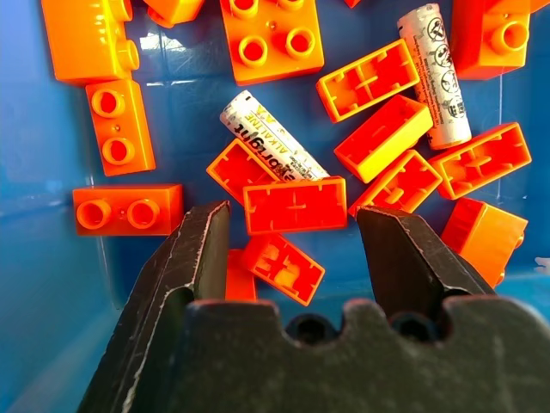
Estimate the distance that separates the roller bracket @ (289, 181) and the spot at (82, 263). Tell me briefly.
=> There isn't a roller bracket in this view.
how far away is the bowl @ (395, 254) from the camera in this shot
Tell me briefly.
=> I don't see a bowl.
